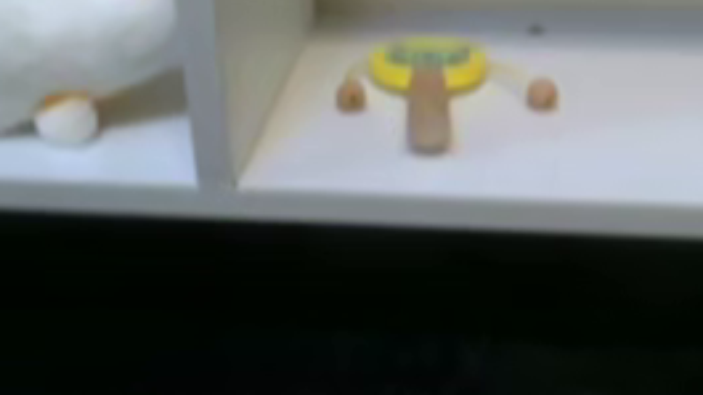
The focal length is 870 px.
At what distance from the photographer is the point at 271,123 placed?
1.135 ft

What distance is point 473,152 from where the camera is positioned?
321 millimetres

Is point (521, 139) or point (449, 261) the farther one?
point (449, 261)

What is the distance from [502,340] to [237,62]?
145mm

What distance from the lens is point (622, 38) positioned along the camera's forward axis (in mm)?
414

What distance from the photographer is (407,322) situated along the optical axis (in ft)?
1.13

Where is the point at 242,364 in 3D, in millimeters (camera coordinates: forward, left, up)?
(333, 41, -64)

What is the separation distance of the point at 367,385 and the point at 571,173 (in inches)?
4.23

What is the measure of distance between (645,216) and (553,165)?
0.129 ft

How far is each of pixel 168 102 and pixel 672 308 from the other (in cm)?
21.7

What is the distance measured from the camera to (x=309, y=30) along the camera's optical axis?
1.389 feet

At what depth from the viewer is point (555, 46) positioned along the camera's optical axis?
406 millimetres

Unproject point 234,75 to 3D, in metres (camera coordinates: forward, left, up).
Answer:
(0.298, 0.039, 0.042)

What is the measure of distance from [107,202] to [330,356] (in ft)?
0.33

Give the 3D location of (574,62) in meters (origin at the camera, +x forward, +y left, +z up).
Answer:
(0.391, -0.102, 0.061)

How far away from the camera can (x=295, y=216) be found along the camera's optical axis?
0.30 meters

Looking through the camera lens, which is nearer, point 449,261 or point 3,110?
point 3,110

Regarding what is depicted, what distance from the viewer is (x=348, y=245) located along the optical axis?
0.38 m

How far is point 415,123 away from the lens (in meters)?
0.33

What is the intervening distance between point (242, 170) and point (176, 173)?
0.02 m
